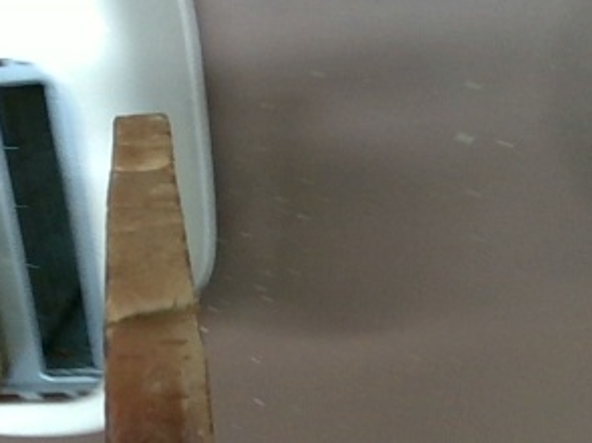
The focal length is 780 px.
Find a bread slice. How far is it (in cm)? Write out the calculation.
Pixel: (158, 339)
Edge pixels: (105, 329), (198, 327)
Span in pixels = sqrt((198 - 105)^2 + (329 - 327)^2) = 93 px
Physical span: about 1.6 cm
Distance = focal length * physical span / span in pixels = 780 * 1.6 / 93 = 13.4 cm
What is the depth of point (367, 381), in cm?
50.1
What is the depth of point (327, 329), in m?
0.492
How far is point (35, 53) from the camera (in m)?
0.288
